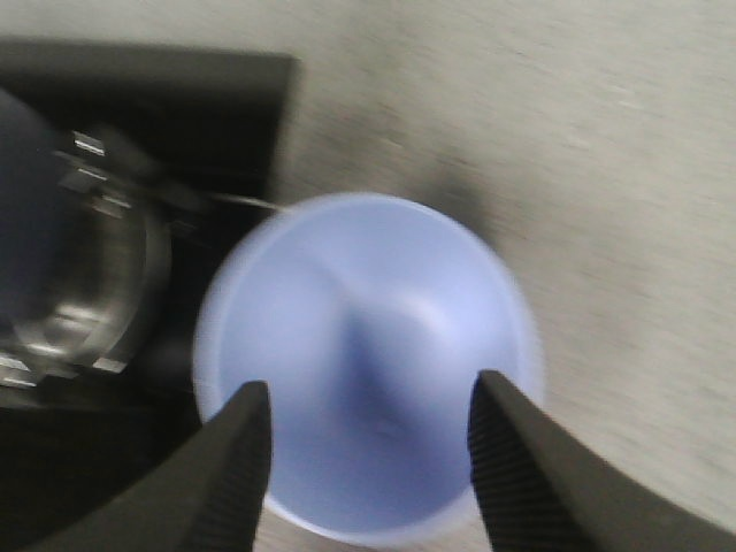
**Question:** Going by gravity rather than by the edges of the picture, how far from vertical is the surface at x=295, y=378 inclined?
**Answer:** ~63 deg.

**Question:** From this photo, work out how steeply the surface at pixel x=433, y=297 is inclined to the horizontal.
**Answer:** ~60 deg.

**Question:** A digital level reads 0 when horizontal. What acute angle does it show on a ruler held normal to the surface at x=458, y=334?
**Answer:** ~36 deg.

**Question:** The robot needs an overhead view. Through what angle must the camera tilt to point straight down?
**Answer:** ~18 deg.

